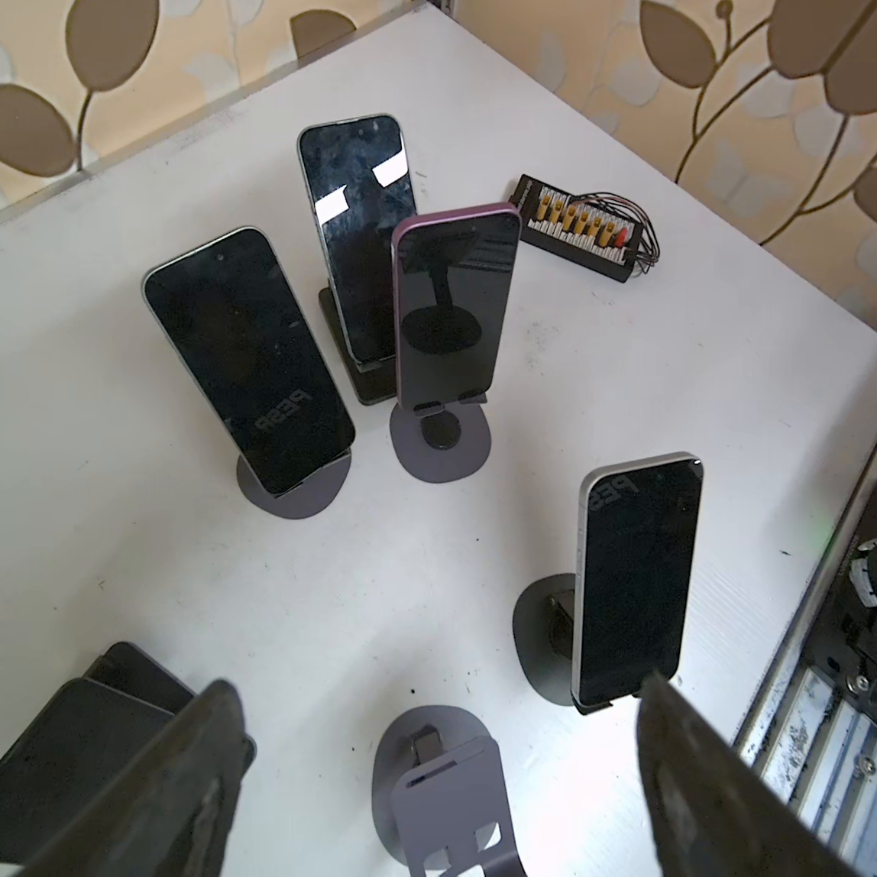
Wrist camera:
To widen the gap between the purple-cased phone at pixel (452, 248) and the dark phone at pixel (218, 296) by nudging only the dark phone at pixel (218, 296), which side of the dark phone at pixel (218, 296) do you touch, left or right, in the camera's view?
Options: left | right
right

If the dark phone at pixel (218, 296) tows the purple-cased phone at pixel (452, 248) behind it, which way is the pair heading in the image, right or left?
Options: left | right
left

